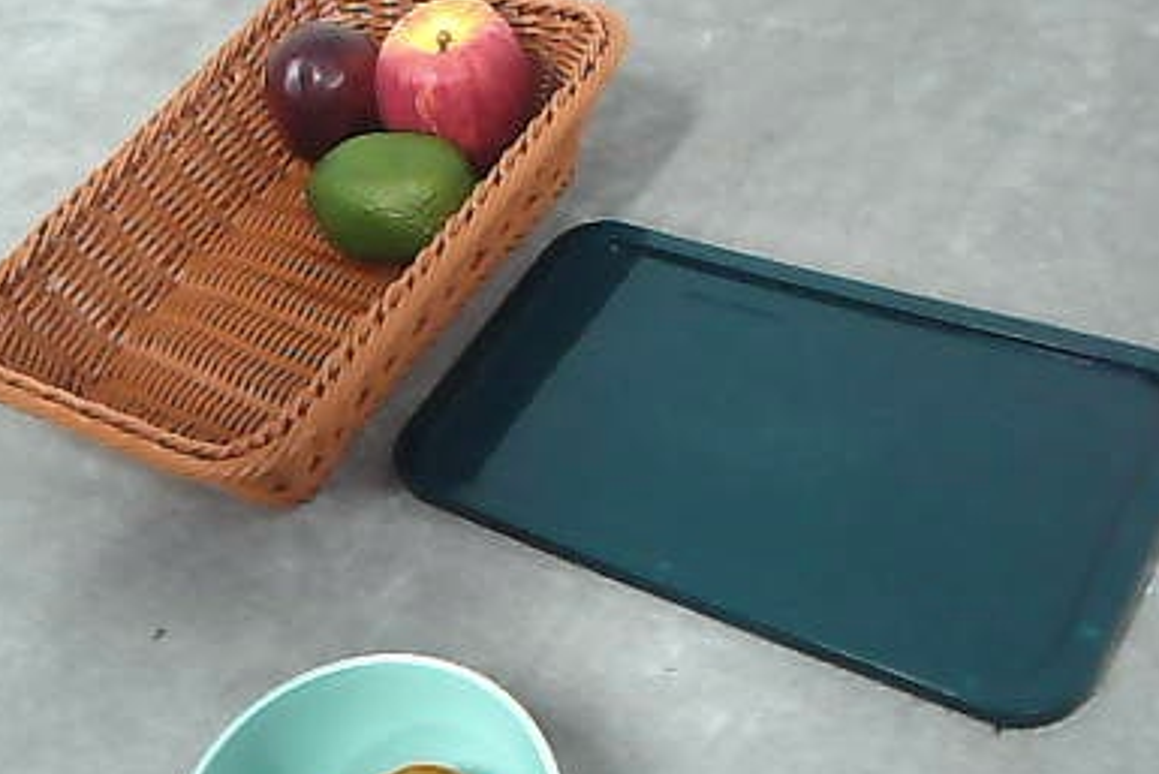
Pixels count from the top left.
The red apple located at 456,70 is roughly seven centimetres across.
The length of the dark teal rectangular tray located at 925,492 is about twenty-seven centimetres.
